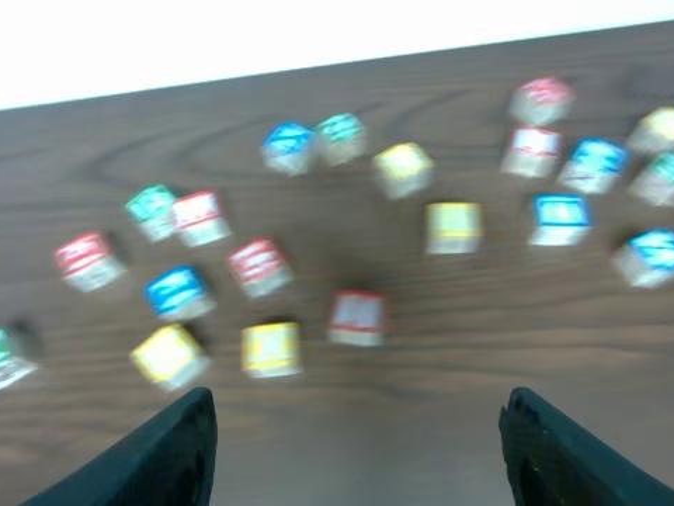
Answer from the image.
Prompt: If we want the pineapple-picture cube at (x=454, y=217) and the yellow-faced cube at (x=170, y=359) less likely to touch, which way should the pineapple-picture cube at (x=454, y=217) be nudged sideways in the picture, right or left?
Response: right

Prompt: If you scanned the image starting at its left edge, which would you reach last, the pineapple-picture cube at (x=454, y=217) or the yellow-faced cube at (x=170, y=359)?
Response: the pineapple-picture cube

